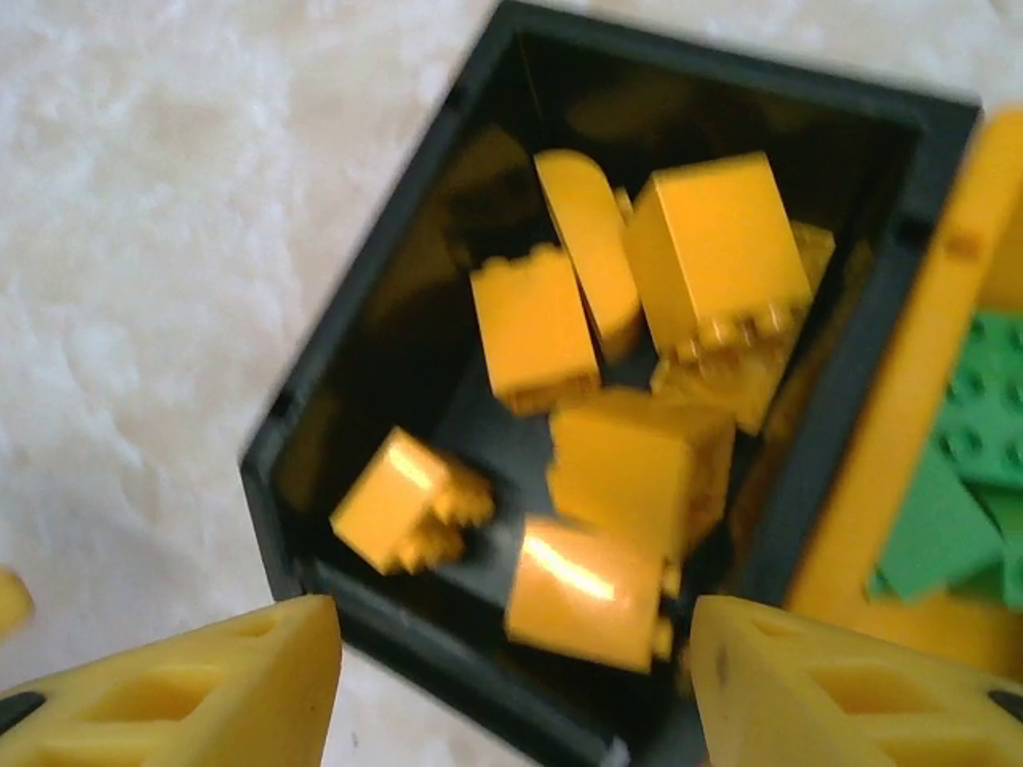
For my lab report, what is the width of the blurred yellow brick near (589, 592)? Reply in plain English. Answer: 0.038 m or so.
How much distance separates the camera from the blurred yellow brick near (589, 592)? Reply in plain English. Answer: That's 0.166 m.
